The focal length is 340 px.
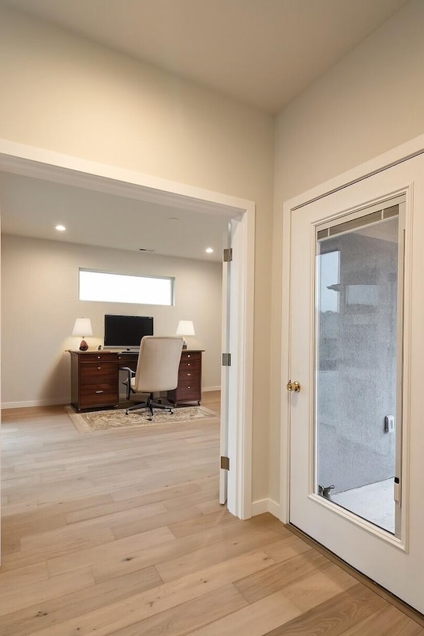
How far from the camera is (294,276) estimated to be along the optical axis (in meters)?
2.11

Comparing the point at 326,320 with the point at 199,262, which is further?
the point at 199,262

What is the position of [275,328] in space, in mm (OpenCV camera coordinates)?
(412, 77, 2249)

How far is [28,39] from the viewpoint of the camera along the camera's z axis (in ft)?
5.45

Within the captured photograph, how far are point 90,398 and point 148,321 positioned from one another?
1.75 metres

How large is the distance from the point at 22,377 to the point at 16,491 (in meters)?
3.19

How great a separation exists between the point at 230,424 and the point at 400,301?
49.9 inches

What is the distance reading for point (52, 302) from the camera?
216 inches

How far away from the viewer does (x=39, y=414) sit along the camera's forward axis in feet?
15.6

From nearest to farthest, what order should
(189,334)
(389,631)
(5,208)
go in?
(389,631), (5,208), (189,334)

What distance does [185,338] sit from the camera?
21.8 ft

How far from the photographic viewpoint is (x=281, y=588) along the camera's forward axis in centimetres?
151

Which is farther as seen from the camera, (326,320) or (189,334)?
(189,334)

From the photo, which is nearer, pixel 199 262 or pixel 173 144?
pixel 173 144

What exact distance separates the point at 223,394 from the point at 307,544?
3.27 feet

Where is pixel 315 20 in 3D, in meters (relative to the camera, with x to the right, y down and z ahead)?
(0.48, -1.38, 1.71)

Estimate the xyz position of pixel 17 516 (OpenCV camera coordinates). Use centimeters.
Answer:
(-126, 129, 211)

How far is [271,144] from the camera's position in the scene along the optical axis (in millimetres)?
2351

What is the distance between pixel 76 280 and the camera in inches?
224

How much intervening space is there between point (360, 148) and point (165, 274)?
4.94m

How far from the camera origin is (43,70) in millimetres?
1677

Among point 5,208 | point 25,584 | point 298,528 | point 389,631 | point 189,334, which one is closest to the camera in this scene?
point 389,631

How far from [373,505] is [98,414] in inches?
158
